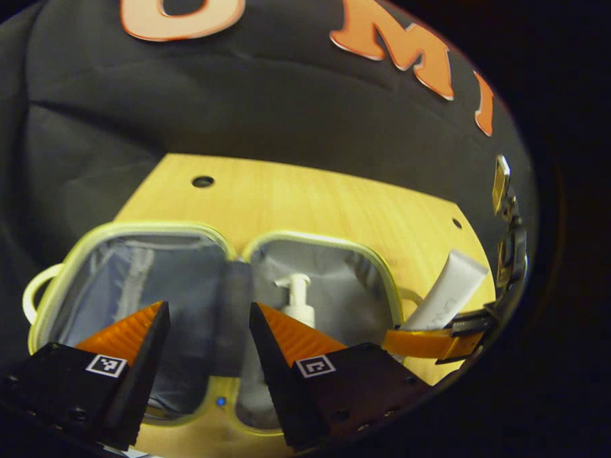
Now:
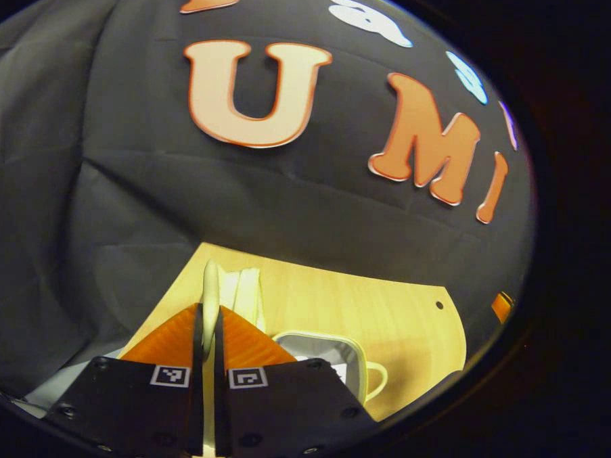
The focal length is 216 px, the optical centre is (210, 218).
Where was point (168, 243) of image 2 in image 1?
[131, 163]
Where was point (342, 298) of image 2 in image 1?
[341, 202]
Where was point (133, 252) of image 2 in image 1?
[98, 181]
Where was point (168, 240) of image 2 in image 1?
[131, 160]
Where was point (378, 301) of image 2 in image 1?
[387, 208]
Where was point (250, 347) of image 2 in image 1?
on the gripper
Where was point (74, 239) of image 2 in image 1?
[39, 183]
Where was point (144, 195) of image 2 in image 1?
[94, 117]
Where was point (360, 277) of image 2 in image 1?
[361, 180]
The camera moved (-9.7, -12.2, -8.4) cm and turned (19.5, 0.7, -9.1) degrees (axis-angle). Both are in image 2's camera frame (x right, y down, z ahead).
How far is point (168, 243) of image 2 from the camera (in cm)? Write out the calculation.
Match in image 1: (131, 163)
Lens distortion: too large to triangulate
Depth ≈ 78.3 cm
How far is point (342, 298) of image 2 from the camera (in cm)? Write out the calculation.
Match in image 1: (341, 202)
Lens distortion: too large to triangulate
Depth ≈ 56.3 cm
